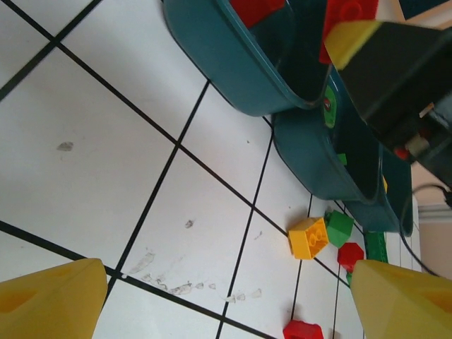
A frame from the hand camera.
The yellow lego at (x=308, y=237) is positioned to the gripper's right.
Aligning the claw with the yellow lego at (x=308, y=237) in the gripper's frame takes 8.7 cm to the right and 12.2 cm down.
